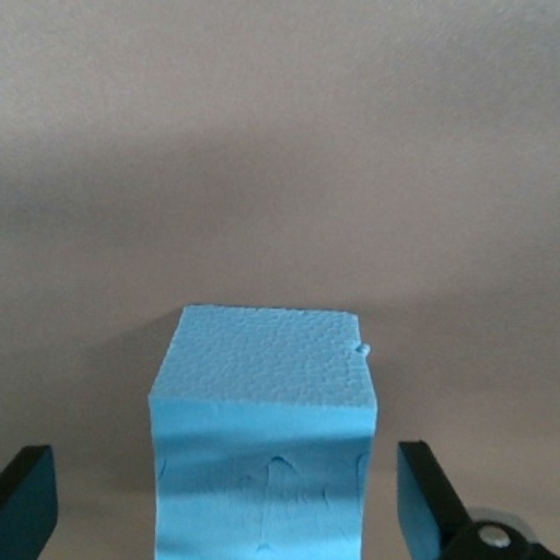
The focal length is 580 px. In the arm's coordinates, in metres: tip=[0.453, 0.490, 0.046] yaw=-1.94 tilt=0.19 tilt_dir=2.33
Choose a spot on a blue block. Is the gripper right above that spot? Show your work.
Blue block: at (264, 398)
Where the gripper would land: (227, 455)
Gap right in the picture: about 0.011 m
Gap up in the picture: about 0.026 m
Picture right, in the arm's axes = (cos(yaw), sin(yaw)) = (cos(-1.94), sin(-1.94)) = (-0.361, -0.933)
Picture up, in the arm's axes = (-sin(yaw), cos(yaw)) = (0.933, -0.361)
Move = gap right * picture right + gap up * picture up = 0.011 * (-0.361, -0.933) + 0.026 * (0.933, -0.361) = (0.020, -0.020) m
Goal = tip + move = (0.453, 0.490) + (0.020, -0.020) = (0.473, 0.470) m
Distance to move = sqrt(0.020^2 + (-0.020)^2) = 0.028 m
Lined up (within 0.02 m)? 0.028 >= 0.02, so no
